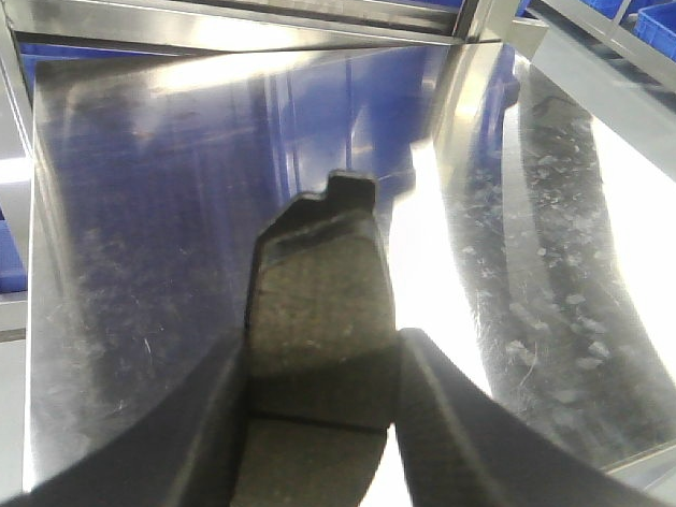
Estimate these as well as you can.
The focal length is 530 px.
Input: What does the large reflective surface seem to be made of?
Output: It seems to be made of polished metal.
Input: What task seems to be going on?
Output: A gripper seems to be working over a shiny surface, but the exact task isn't clear.
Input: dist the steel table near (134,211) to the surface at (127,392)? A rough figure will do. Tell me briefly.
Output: approx 6 in
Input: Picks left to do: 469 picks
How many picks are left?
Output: 469 picks
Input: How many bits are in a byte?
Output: Eight bits
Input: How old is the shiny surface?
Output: I can't tell its age from the photo.
